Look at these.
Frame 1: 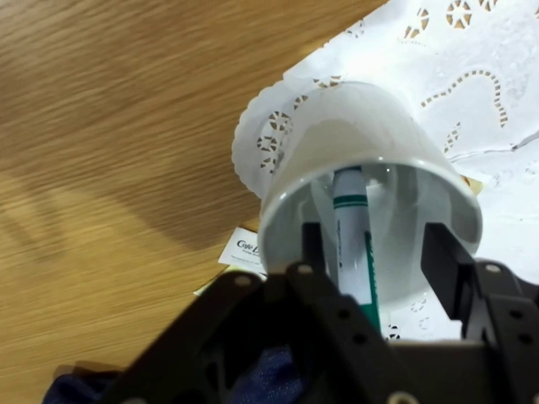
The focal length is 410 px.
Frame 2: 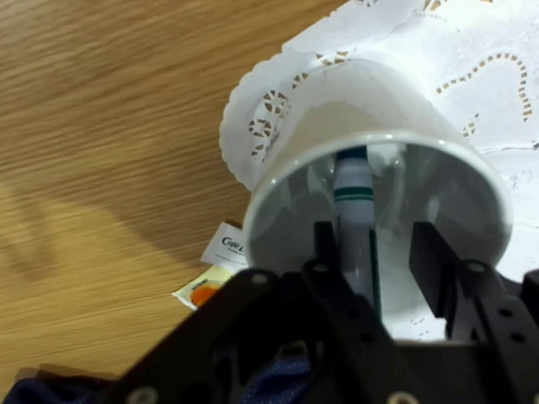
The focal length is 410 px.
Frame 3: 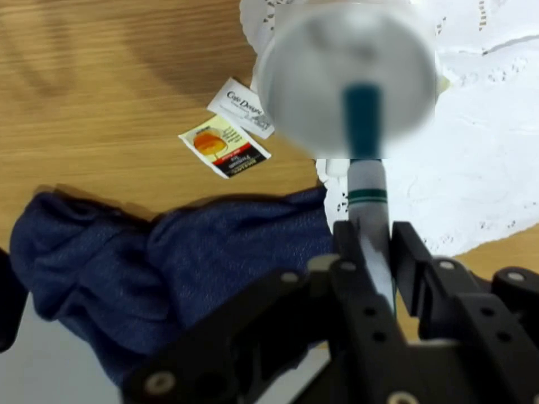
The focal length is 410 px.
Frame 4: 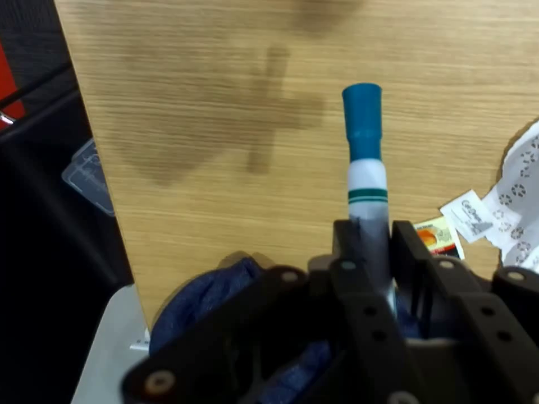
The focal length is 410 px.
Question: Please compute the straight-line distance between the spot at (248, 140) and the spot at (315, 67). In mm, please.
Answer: Around 99 mm.

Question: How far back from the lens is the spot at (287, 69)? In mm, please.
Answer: Around 371 mm.

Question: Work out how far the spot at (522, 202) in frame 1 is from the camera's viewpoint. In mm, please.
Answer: Around 270 mm.

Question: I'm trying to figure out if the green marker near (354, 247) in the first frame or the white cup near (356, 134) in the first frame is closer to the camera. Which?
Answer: The white cup.

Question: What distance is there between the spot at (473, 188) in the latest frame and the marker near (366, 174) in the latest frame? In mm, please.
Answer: Around 278 mm.

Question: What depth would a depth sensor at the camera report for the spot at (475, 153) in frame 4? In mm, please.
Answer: Around 381 mm.

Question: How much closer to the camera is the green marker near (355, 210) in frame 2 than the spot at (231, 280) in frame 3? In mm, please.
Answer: 292 mm.

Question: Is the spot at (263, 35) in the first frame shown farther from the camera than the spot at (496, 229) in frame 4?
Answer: No.

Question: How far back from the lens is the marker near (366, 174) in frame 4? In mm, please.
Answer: Around 174 mm.

